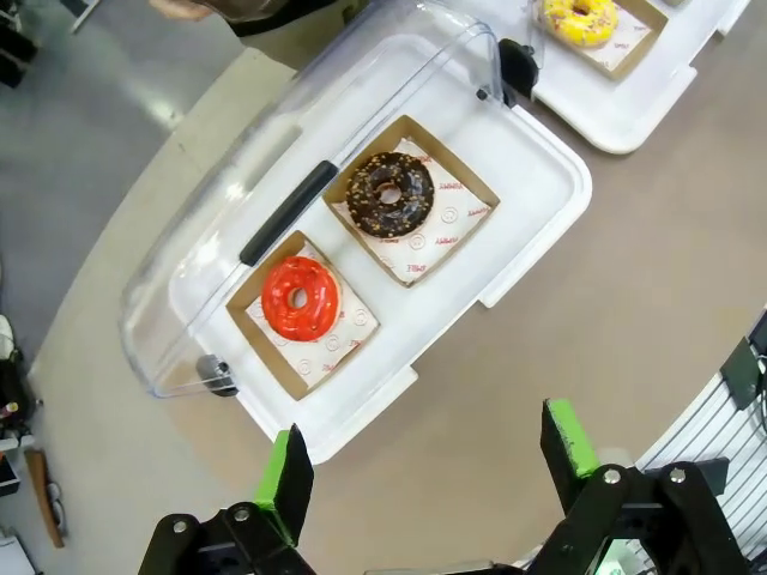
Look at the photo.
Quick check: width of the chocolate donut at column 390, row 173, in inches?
3.6in
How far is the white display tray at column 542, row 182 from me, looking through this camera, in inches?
16.6in
